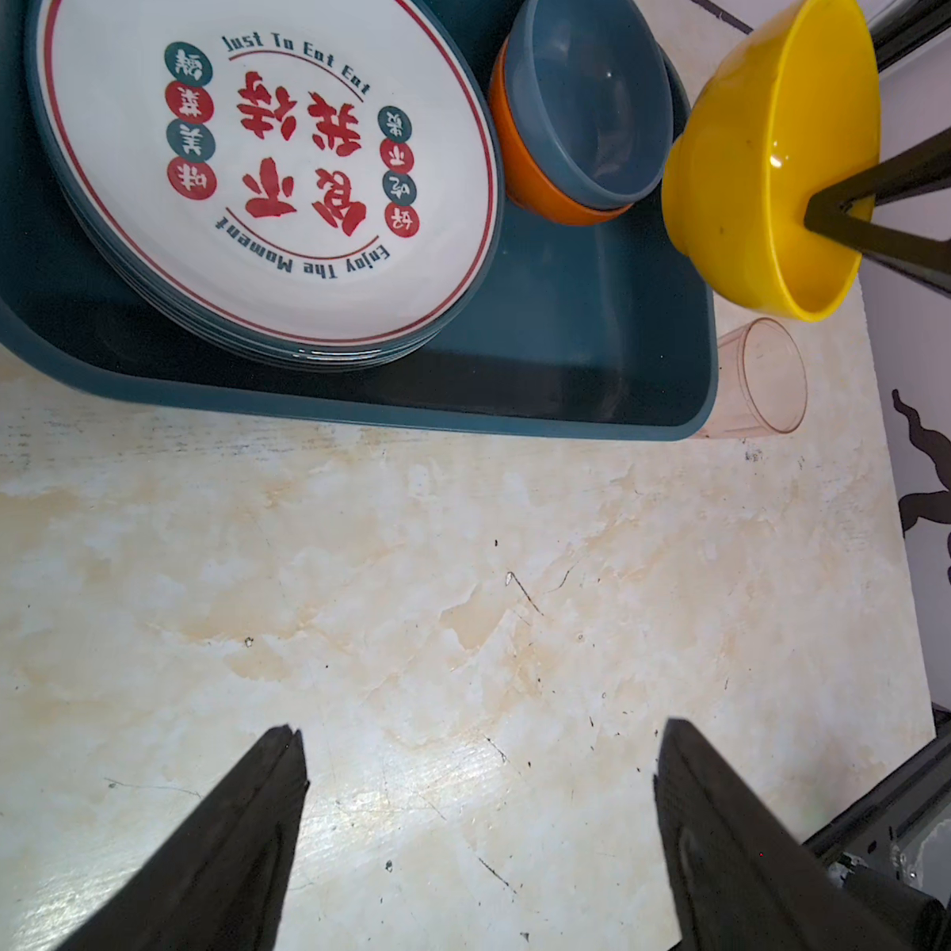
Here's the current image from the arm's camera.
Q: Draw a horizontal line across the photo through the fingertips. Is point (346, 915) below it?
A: yep
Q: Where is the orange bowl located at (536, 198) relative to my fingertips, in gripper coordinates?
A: right by 0.041 metres, up by 0.074 metres, forward by 0.270 metres
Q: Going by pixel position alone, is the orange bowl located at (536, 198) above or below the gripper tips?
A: above
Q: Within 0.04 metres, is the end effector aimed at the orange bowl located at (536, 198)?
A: nope
